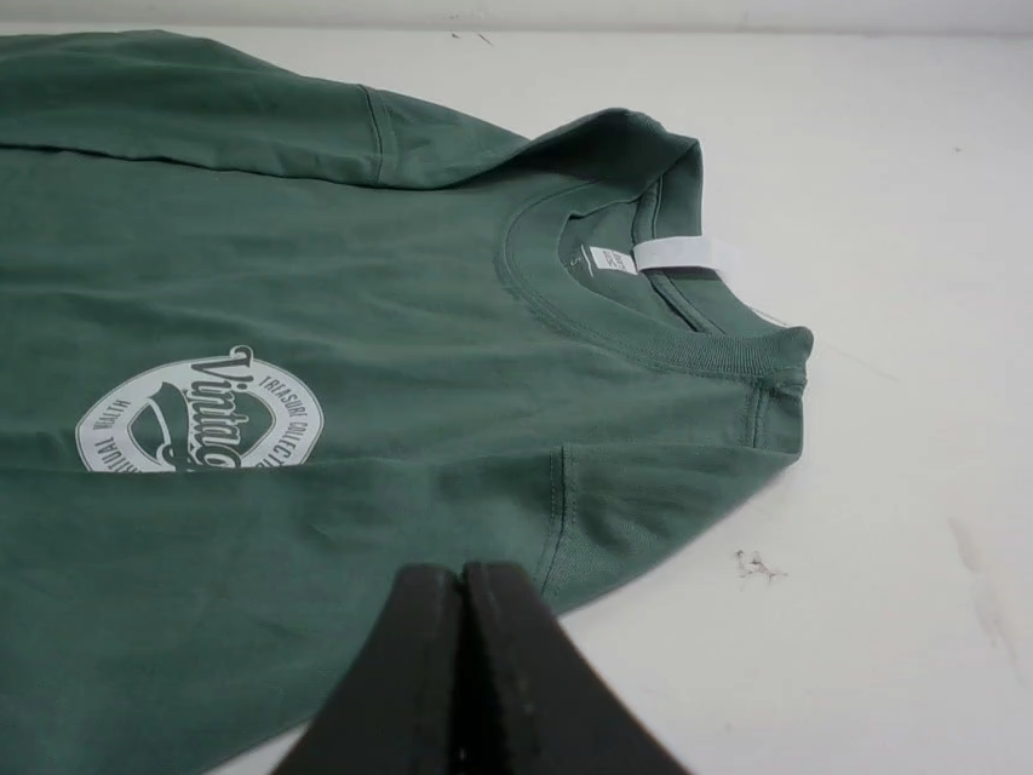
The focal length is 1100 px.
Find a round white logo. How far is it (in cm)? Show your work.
Position in the image: (213, 413)
Edges: (86, 414), (317, 403)
Span in pixels = sqrt((317 - 86)**2 + (414 - 403)**2) = 231 px
Actual span ~ 8.1 cm
Depth = focal length * actual span / span in pixels = 1100 * 8.1 / 231 = 38.6 cm
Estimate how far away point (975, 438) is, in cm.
39.0
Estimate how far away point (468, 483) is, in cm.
36.4
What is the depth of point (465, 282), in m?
0.47
